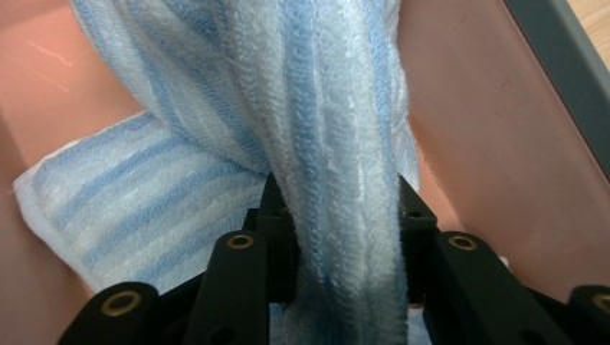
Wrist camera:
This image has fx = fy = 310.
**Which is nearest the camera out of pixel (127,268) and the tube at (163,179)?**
tube not visible

**Distance of pixel (318,196) from the lens, in m? Number only.**
0.071

**Can you tell how far the towel at (338,178) is from the camera, in m? Number only.**
0.068

**Who's closer to the camera, pixel (574,222) or pixel (486,227)?**
pixel (574,222)

